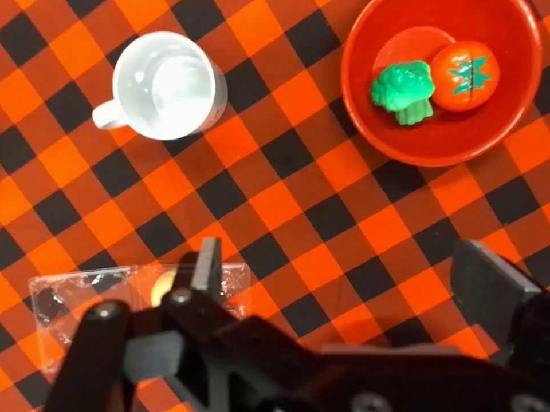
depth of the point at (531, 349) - 9.1 cm
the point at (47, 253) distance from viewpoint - 45.2 cm
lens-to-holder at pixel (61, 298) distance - 46.0 cm
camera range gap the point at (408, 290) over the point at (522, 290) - 32.4 cm
